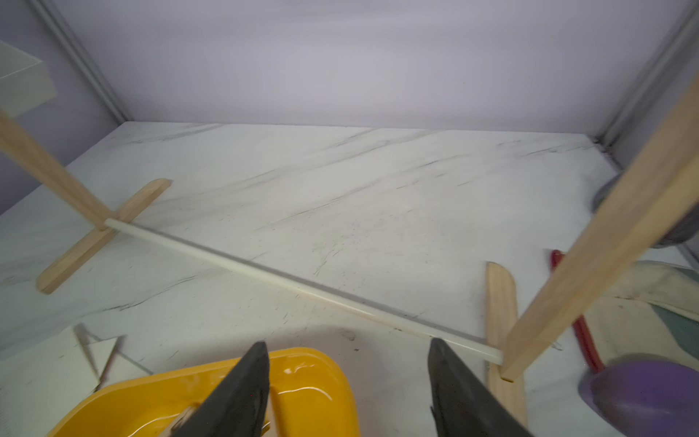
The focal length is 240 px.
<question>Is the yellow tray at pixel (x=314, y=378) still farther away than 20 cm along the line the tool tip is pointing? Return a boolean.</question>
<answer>False</answer>
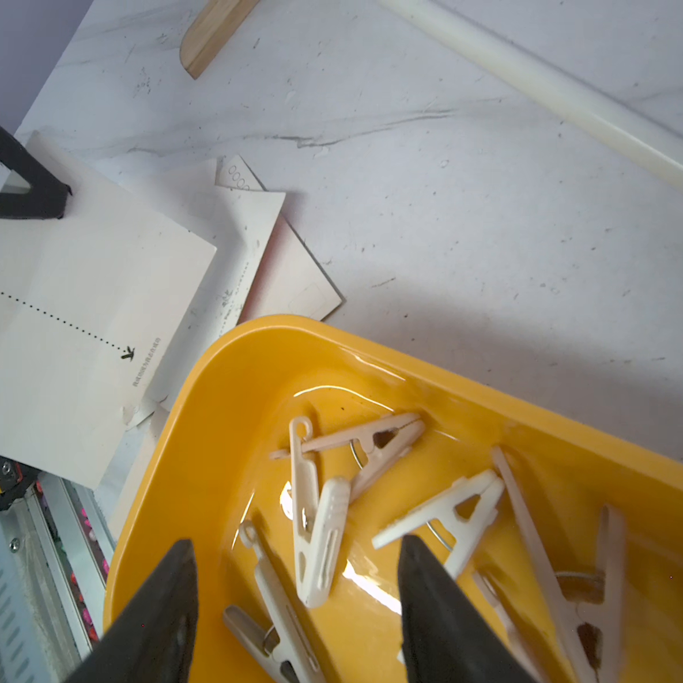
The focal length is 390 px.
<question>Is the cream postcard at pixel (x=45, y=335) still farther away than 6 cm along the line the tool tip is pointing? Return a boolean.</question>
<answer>True</answer>
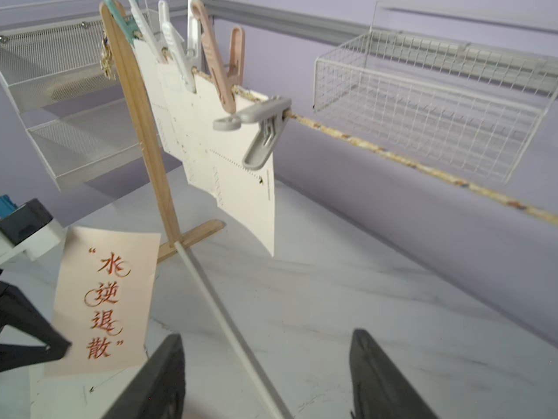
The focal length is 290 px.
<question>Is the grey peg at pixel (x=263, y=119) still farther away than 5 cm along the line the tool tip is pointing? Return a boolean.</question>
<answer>True</answer>
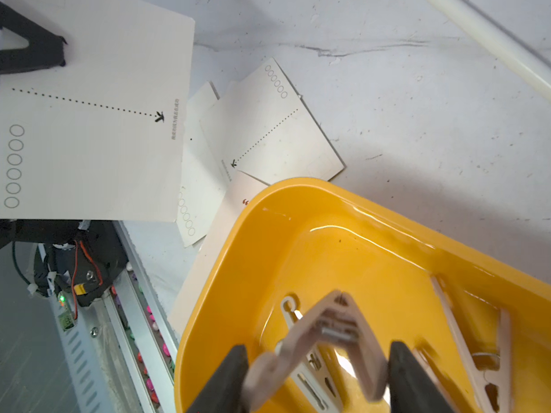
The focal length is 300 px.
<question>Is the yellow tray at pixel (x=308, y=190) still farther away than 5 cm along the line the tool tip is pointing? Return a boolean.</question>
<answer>True</answer>
